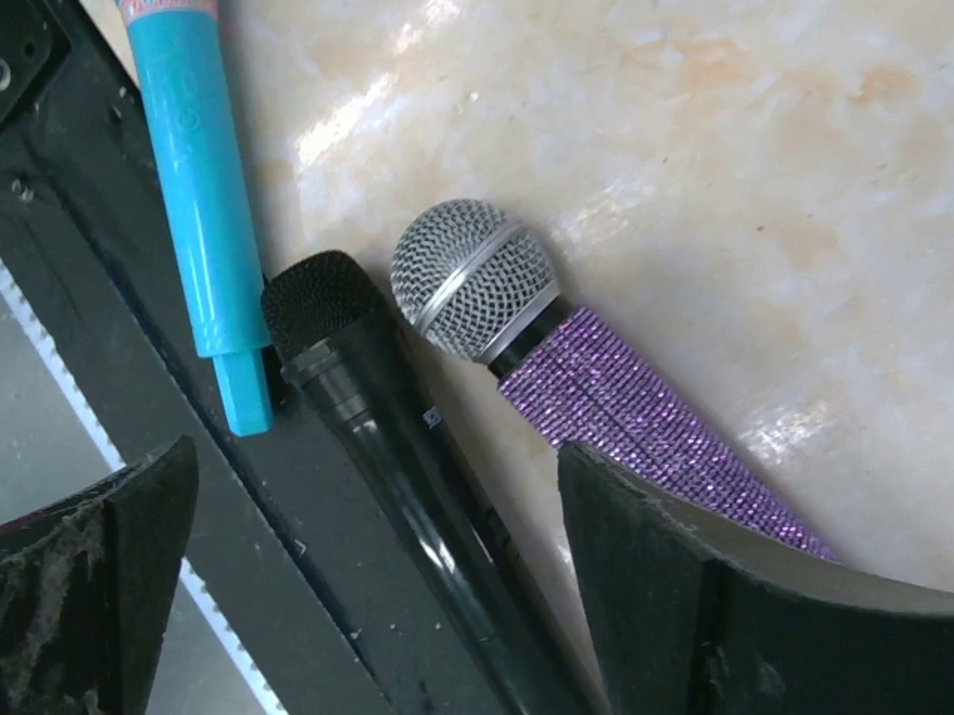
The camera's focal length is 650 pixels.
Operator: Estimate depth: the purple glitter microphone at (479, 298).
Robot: 198 millimeters
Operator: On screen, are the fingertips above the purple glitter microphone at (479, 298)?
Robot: no
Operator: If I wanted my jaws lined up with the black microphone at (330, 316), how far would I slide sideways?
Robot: left: 18 millimeters
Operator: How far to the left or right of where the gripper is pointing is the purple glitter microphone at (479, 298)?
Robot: right: 30 millimeters
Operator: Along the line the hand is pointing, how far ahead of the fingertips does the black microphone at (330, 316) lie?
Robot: 76 millimeters
